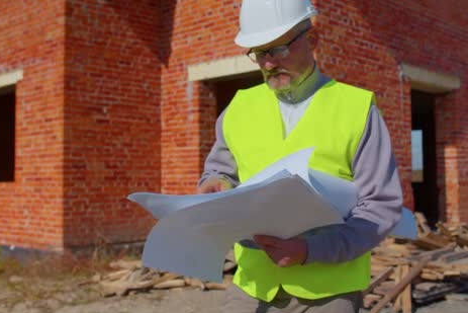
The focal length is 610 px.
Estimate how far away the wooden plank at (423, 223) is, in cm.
900.8
